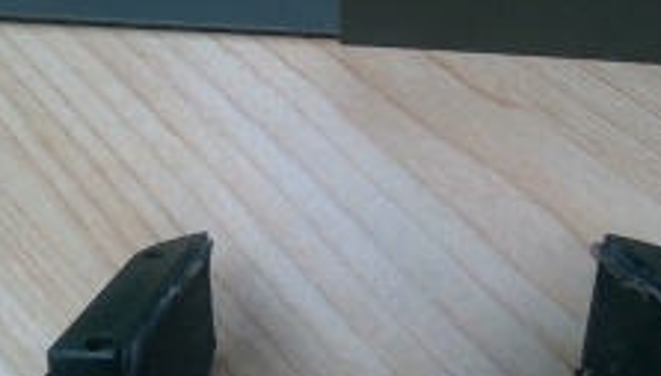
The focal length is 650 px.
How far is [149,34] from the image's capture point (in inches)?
5.88

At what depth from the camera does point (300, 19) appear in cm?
14.9

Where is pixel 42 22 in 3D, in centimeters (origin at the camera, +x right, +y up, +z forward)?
(-6.6, 3.8, 15.2)

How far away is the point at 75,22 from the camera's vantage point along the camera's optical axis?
15.1 centimetres

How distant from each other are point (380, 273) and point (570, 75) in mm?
64

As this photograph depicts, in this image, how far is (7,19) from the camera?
6.02 inches

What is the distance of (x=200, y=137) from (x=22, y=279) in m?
0.04

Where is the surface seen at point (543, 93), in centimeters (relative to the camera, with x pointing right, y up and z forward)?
(4.5, 2.0, 13.8)

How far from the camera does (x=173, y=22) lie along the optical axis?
14.9 centimetres

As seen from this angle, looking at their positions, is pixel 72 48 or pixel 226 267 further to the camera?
pixel 72 48

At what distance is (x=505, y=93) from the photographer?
0.453 ft

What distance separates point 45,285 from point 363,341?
2.24 inches

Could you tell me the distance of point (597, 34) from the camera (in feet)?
0.45

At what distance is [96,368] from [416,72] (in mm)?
99

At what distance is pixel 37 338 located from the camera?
0.11 m

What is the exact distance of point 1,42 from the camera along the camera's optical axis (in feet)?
0.49

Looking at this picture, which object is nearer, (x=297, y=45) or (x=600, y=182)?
(x=600, y=182)

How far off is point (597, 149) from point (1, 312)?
116mm

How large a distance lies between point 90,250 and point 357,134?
0.183 feet

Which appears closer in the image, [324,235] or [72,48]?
[324,235]

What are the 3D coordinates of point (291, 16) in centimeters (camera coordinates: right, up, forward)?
(-0.9, 3.8, 14.9)
